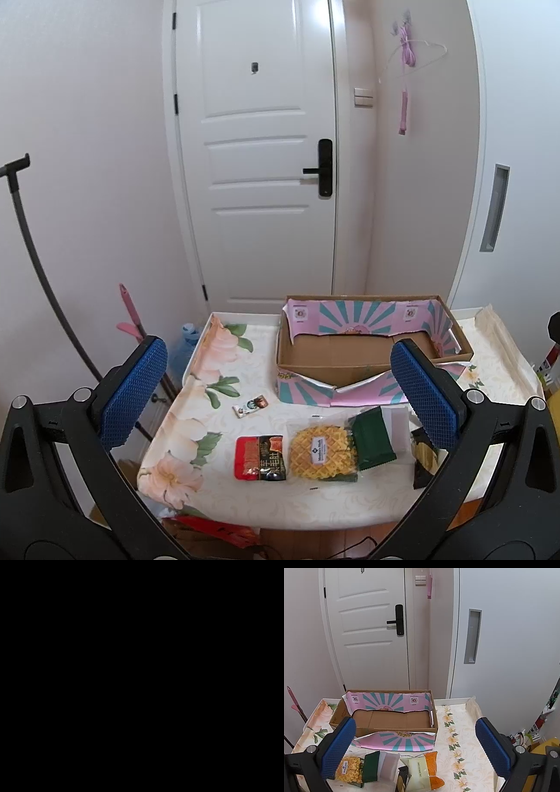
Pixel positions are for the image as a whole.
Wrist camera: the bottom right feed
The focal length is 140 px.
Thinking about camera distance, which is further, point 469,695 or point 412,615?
point 412,615

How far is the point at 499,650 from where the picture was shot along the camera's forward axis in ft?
1.58

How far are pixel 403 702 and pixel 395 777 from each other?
0.26 metres

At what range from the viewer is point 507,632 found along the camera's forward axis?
0.44 meters

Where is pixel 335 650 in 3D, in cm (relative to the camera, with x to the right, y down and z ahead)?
(-86.1, -29.4, 122.5)

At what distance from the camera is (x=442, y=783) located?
285 mm

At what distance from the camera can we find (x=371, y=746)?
0.38 m

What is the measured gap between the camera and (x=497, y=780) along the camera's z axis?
11.07 inches

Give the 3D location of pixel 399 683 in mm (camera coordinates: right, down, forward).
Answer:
(-229, 37, 1481)

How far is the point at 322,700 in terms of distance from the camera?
0.51m

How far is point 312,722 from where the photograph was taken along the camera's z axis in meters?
0.42

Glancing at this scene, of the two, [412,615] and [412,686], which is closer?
[412,615]

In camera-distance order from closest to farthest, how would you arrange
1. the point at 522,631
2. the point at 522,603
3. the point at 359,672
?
the point at 522,603 → the point at 522,631 → the point at 359,672

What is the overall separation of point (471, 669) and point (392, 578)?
0.99 meters

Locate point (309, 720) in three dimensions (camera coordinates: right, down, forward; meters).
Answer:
(-0.437, 0.160, 0.410)

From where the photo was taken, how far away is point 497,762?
0.07 meters

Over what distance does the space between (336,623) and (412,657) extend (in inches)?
32.14

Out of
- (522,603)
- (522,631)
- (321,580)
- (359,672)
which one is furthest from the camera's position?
(359,672)

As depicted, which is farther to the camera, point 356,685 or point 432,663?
point 356,685

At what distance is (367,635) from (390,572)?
0.60 m

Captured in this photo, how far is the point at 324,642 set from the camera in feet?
3.63

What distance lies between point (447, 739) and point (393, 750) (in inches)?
6.79

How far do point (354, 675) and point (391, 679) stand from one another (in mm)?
415
